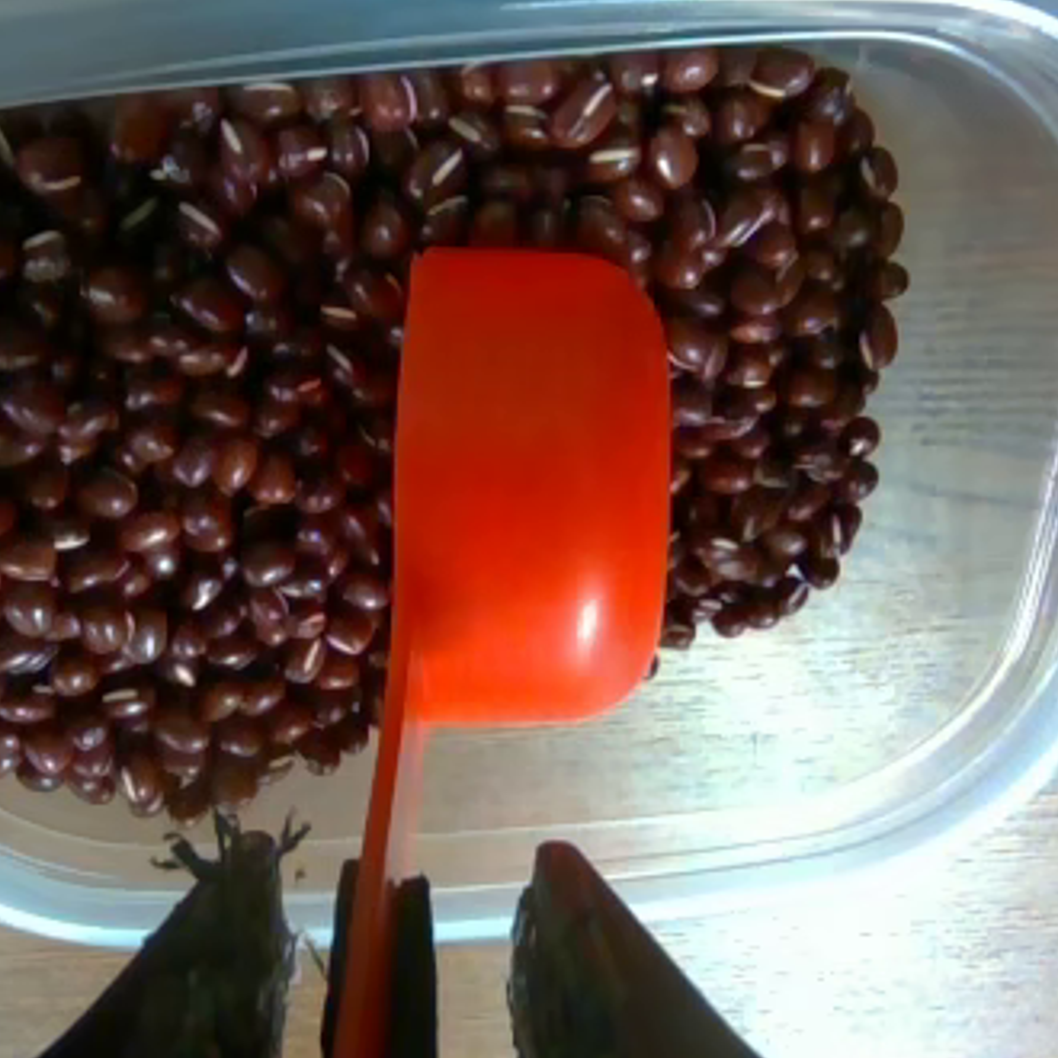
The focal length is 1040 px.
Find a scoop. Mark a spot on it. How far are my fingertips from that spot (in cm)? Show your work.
Where the fingertips would meet: pixel (411, 888), depth ≈ 9.5 cm
Scoop: pixel (533, 431), depth ≈ 10.8 cm
Forward = object depth - fingertip depth = 10.8 - 9.5 = 1.3 cm
Right of the fingertips ≈ 1.3 cm
Down from the fingertips ≈ -4.3 cm
Total distance = sqrt(forward^2 + right^2 + down^2) = sqrt(1.3^2 + 1.3^2 + (-4.3)^2) = 4.7 cm
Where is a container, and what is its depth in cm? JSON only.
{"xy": [825, 745], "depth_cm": 22.3}
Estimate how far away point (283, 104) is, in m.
0.11
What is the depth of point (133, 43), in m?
0.09
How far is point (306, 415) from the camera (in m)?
0.12
